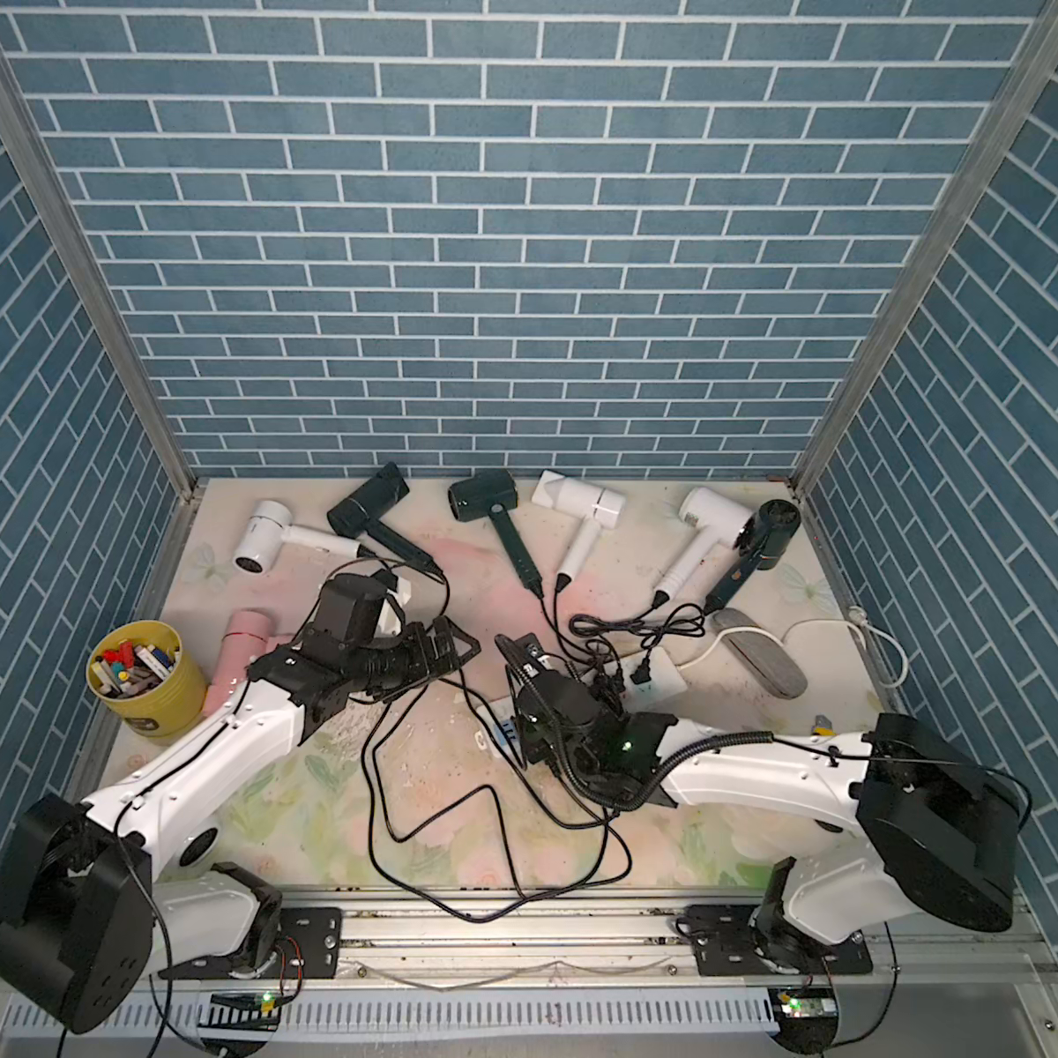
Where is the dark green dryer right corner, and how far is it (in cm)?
(762, 540), 106.8 cm
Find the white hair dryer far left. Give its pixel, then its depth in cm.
(265, 530), 109.3 cm
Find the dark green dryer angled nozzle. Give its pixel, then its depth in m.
(361, 513), 1.114 m
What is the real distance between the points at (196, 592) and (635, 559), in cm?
74.4
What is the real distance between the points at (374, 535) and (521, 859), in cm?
55.6
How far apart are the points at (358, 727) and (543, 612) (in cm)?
33.8
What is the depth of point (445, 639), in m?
0.731
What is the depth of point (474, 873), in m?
0.807
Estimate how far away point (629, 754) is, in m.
0.620
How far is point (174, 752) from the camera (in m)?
0.495
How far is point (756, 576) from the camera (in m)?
1.075
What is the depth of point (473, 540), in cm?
114.1
